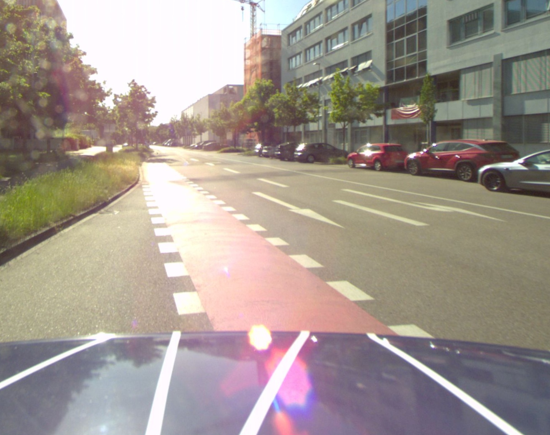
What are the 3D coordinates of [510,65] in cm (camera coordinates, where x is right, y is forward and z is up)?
(1385, 2623, 949)

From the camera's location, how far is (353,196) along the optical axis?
1242 centimetres

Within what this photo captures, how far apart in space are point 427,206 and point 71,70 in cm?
2048

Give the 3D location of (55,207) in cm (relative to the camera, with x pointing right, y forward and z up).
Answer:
(-433, 684, 11)

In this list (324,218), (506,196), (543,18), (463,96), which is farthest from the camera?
(463,96)

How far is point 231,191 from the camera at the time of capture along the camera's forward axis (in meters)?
12.9

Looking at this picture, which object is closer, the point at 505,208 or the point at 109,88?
the point at 505,208

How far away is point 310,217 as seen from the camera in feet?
29.6

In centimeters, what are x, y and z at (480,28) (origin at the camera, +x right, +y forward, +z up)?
(1334, 2779, 1279)

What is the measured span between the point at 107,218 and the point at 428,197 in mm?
9150

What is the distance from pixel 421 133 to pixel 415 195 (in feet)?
91.9

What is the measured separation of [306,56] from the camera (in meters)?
49.8

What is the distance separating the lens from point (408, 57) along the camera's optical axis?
110 ft

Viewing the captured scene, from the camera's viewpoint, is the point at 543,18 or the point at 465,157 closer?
the point at 465,157

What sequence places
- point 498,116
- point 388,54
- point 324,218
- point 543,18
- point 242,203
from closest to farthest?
1. point 324,218
2. point 242,203
3. point 543,18
4. point 498,116
5. point 388,54

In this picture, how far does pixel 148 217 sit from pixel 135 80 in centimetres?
3395

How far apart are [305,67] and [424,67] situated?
68.1 feet

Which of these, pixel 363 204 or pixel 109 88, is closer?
pixel 363 204

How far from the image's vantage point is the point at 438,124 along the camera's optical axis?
3214cm

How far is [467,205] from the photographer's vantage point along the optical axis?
11344 mm

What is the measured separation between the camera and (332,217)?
905 cm

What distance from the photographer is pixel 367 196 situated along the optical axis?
12.6 m

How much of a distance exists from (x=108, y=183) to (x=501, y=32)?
86.2 ft
